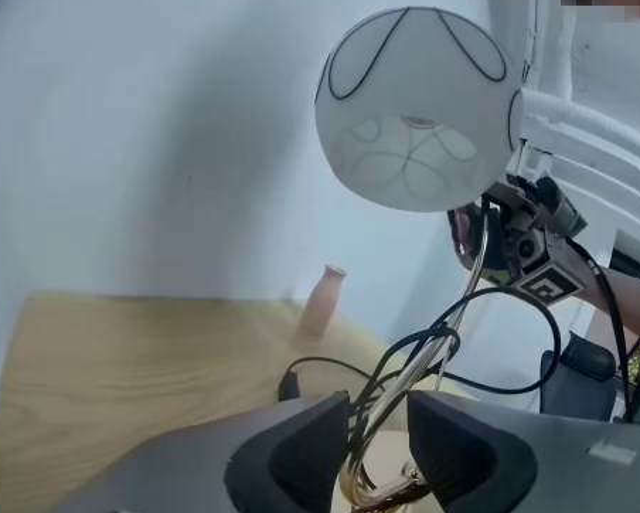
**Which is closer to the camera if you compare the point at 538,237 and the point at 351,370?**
the point at 538,237

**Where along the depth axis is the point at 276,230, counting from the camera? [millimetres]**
~430 mm

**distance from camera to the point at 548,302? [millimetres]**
~143 mm

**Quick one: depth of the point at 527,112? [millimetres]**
~706 mm

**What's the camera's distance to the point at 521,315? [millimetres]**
~846 mm

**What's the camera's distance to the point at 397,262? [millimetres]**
~954 mm

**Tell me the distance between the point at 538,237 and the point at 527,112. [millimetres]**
~1300 mm

